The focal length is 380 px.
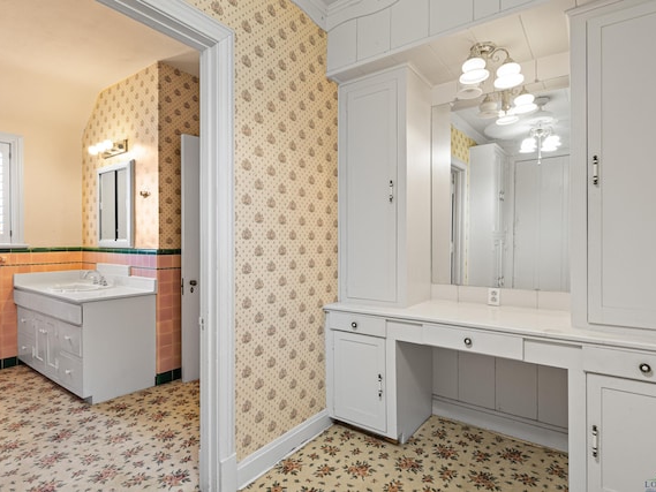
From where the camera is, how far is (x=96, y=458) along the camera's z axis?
7.25ft

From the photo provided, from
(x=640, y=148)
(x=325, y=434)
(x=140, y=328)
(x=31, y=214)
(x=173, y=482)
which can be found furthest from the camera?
(x=31, y=214)

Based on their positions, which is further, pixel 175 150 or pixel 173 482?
pixel 175 150

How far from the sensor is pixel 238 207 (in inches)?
76.6

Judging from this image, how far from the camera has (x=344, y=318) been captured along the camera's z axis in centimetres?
244

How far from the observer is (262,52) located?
207 centimetres

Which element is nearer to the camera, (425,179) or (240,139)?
(240,139)

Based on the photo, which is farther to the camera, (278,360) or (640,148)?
(278,360)

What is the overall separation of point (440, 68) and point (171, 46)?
2.11 meters

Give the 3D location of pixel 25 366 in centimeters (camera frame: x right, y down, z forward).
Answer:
(-298, 119, 378)

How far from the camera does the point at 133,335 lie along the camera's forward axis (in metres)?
3.20

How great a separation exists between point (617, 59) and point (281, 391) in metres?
2.33

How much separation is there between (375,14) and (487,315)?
1.89 meters

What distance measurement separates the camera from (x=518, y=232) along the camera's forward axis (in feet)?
7.77

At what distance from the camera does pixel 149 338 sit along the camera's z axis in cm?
330

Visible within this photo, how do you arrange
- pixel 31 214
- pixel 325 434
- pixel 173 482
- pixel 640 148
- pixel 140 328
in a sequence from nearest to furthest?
pixel 640 148 → pixel 173 482 → pixel 325 434 → pixel 140 328 → pixel 31 214

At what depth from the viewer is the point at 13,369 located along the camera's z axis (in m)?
3.73

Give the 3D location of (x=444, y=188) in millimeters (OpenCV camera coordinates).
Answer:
(797, -395, 2622)

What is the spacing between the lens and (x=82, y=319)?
287 centimetres

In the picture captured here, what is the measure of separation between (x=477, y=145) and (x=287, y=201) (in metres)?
1.33

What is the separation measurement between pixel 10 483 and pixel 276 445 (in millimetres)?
1365

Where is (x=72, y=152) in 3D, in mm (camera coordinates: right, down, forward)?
(-2806, -1024, 4199)

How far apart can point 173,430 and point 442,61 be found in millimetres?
2908
